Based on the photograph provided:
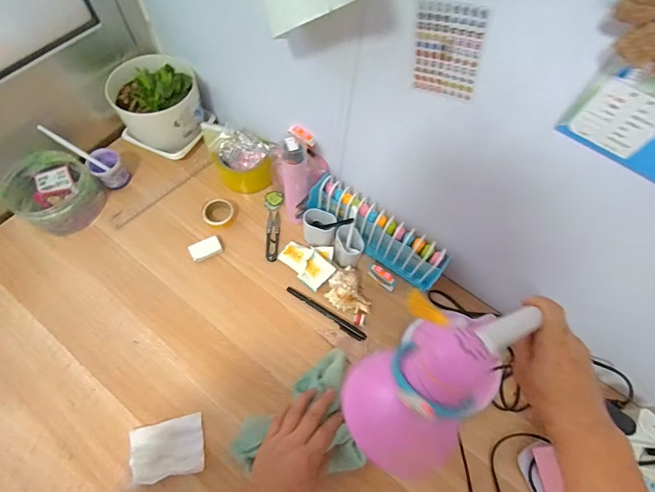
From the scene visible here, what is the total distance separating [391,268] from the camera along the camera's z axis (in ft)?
1.890

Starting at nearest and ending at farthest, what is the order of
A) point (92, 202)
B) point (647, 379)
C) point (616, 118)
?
point (616, 118)
point (647, 379)
point (92, 202)

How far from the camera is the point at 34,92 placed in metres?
0.527

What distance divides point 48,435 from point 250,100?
56.7 cm

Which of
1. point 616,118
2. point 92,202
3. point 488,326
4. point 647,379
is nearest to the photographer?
point 616,118

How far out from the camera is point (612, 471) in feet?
0.932

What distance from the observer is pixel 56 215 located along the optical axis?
53.2cm

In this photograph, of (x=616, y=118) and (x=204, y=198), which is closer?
(x=616, y=118)

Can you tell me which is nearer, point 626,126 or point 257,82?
point 626,126

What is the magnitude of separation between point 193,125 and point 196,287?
0.284 meters

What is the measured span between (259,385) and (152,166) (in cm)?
42.9

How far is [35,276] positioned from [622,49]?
74.3 cm

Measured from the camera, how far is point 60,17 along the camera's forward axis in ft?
2.413

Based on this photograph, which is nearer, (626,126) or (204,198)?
(626,126)

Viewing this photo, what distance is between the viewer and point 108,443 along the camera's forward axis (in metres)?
0.457

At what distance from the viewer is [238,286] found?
553 millimetres

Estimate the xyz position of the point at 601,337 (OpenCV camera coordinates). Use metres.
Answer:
(0.411, 0.137, 0.529)

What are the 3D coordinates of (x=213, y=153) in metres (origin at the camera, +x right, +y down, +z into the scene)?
(-0.196, -0.158, 0.602)

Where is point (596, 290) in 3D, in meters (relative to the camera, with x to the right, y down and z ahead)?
(0.393, 0.064, 0.515)

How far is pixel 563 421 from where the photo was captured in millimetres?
316

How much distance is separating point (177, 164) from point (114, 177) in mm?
103

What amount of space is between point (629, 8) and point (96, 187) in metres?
0.678

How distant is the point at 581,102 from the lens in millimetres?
271
